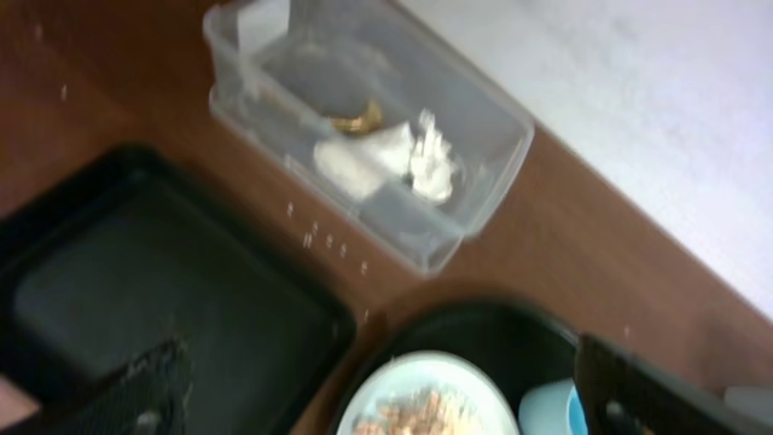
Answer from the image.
Query: What distance along the pointing axis separates the jaws from the shallow black tray at [138, 267], in cm? No need to be exact. Don't use digits.
Result: twenty-two centimetres
Query: Could you tell me how far to the left or right the shallow black tray at [138, 267] is from the fingers, in cm? No need to be exact. Don't use digits.
Result: twenty-two centimetres left
Query: Quick one: in the hand's frame, is the bowl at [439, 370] up or down from the tool line, and how far, in cm? No need to be exact. Don't use digits.
Result: twenty-three centimetres down
Query: How far to the left or right of where the gripper is pointing is the bowl, in cm? No need to be exact. Don't use digits.
Result: five centimetres right
Query: In gripper-forward terms, how far away is the bowl from the tips, in cm? No need to be exact. Don't use digits.
Result: twenty-one centimetres
